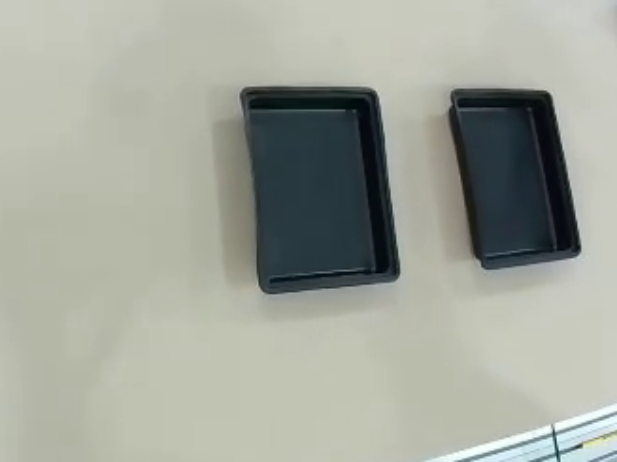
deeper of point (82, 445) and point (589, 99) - Point (589, 99)
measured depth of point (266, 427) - 61.0 cm
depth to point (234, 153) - 63.4 cm
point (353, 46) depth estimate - 69.3 cm
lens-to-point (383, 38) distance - 70.6 cm
